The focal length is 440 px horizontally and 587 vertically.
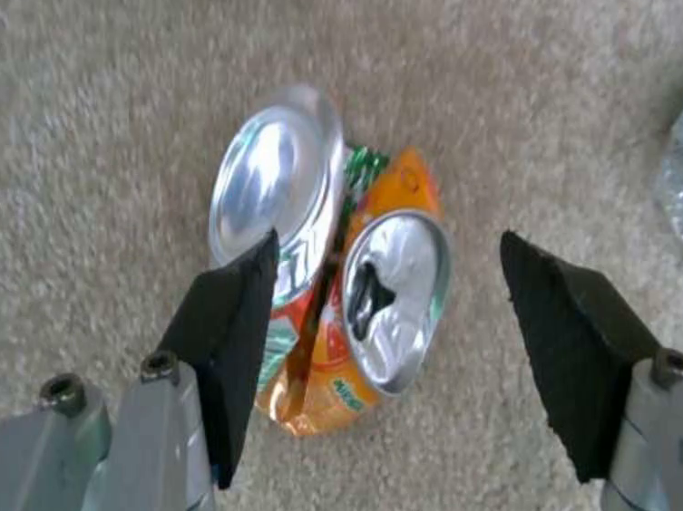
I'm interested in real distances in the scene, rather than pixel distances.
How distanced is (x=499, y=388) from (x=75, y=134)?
0.192 meters

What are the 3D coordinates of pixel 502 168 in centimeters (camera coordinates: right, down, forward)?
(7.7, -3.1, 21.0)

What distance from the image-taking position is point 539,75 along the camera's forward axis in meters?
0.225

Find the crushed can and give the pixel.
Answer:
(331, 258)

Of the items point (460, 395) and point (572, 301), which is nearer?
point (572, 301)

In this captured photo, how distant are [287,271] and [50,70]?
0.121 metres

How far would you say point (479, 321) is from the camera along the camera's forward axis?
0.191m

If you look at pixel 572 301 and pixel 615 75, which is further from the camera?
pixel 615 75

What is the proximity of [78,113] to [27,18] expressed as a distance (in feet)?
0.128

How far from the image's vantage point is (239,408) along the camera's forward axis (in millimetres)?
94

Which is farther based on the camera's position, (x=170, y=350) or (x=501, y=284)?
(x=501, y=284)

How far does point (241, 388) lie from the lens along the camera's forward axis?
96mm

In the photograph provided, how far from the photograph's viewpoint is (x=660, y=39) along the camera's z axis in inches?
9.61

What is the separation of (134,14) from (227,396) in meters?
0.163

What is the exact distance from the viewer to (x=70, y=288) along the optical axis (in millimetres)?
170

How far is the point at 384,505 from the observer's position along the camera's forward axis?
16.8 cm

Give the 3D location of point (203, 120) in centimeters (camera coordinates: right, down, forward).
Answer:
(-5.9, -4.3, 19.2)

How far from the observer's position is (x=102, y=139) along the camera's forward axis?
18.4 cm
